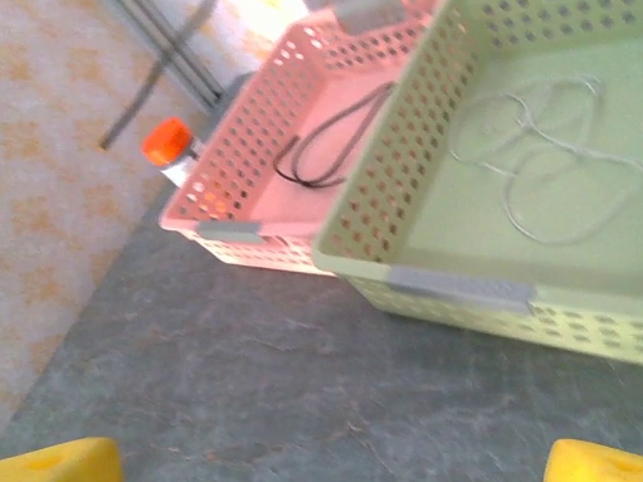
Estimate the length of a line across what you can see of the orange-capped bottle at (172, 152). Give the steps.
Real size ≈ 4.8 cm
Opposite edges: (159, 166), (191, 133)
Size in the image = √((191 - 159)² + (166 - 133)²) = 46 px
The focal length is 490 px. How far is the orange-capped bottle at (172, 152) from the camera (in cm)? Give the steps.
Depth = focal length × real size / size in the image = 490 × 4.8 / 46 = 51.1 cm
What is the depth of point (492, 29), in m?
0.426
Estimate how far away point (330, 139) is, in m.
0.529
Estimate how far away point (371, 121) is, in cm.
50.1
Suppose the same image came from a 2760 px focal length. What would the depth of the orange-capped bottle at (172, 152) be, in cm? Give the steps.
Depth = focal length × real size / size in the image = 2760 × 4.8 / 46 = 288.0 cm
